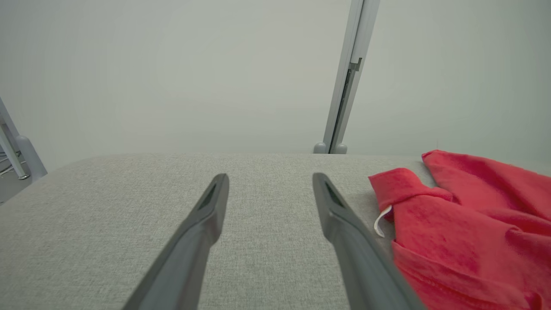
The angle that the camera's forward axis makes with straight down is 63 degrees.
